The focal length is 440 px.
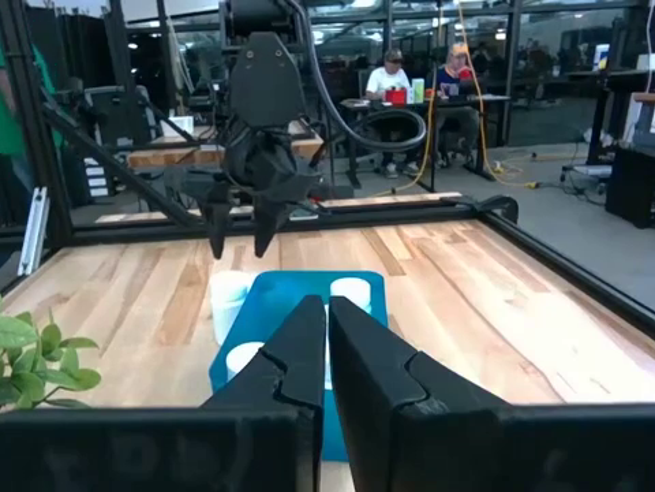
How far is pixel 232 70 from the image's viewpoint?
0.371 meters

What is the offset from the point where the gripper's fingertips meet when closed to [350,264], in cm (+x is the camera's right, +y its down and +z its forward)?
(2.9, 0.8, 53.0)

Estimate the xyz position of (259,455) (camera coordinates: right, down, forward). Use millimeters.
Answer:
(-5, 16, 34)

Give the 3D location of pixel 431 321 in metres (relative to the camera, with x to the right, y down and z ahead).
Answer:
(0.111, 0.081, 0.487)

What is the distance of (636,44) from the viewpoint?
3666 mm

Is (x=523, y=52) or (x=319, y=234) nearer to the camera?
(x=319, y=234)

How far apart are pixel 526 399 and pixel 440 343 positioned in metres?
0.095

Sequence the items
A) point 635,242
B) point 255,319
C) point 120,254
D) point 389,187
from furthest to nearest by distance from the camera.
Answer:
point 389,187, point 635,242, point 120,254, point 255,319

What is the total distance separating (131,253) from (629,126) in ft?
13.639

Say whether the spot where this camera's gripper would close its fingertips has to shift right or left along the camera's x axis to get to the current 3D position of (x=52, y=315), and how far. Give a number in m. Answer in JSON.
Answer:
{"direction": "left", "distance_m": 0.333}

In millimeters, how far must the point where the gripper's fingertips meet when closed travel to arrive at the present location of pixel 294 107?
306

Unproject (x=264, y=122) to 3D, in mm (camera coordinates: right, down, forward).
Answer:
(-56, -108, 382)

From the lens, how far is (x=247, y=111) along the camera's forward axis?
378 millimetres

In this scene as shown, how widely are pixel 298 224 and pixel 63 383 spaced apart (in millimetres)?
564

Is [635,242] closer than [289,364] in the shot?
No

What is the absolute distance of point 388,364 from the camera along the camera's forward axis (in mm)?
70

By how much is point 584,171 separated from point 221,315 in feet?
14.010

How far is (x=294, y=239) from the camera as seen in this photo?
0.739m

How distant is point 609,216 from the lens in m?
3.443

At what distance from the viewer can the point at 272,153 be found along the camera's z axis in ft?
1.429

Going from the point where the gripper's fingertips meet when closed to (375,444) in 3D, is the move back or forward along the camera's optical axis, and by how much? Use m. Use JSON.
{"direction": "back", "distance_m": 0.043}

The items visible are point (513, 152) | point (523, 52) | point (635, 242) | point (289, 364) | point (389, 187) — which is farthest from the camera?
point (513, 152)

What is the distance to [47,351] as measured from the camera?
25.7 cm

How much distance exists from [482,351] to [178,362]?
0.294 meters

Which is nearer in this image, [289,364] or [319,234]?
[289,364]

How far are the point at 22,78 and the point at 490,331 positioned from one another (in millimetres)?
732

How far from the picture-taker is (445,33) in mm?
4374
